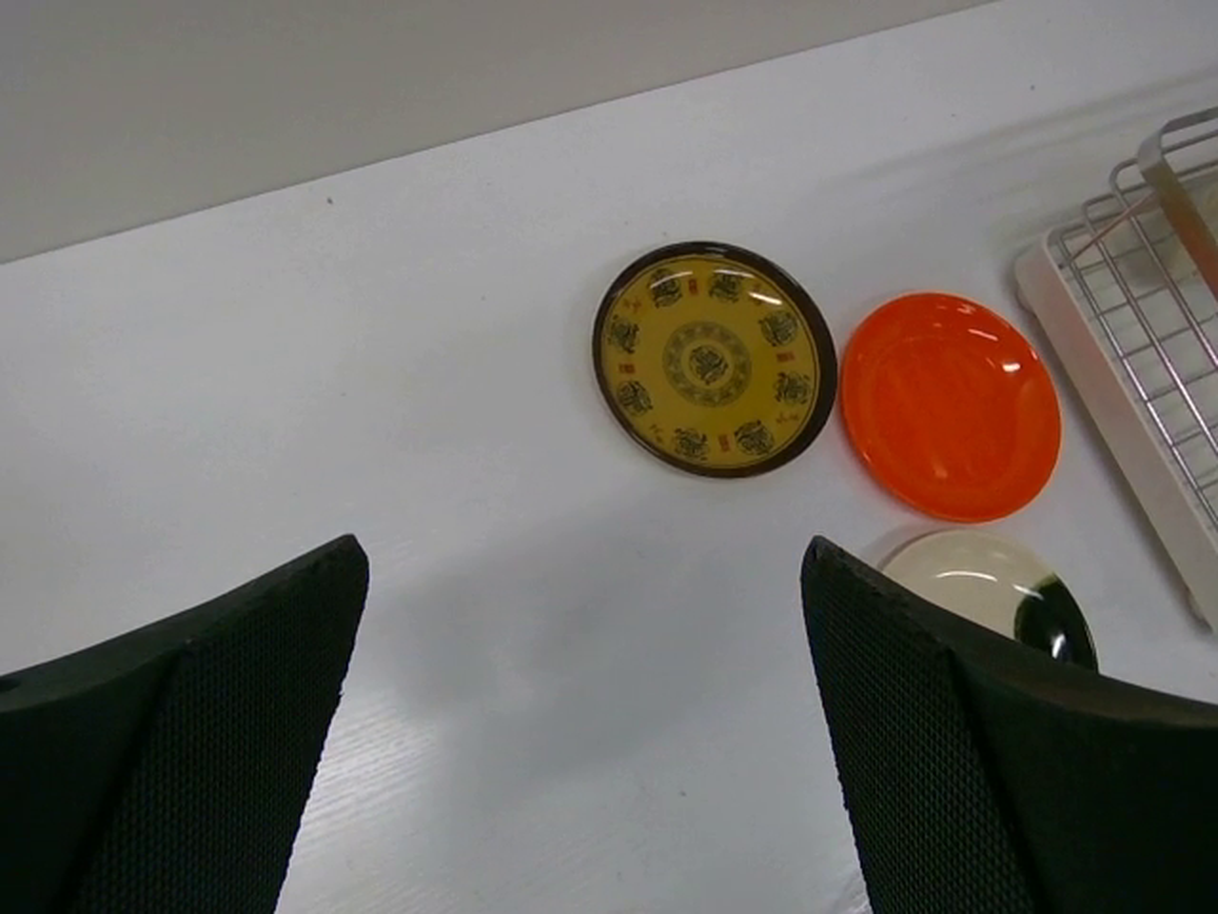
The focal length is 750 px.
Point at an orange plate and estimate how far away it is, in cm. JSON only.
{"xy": [948, 400], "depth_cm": 47.7}
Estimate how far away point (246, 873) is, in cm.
10.0
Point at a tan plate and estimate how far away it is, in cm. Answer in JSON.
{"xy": [712, 347], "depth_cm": 46.1}
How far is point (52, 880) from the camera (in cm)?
6.9
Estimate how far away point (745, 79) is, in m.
0.525
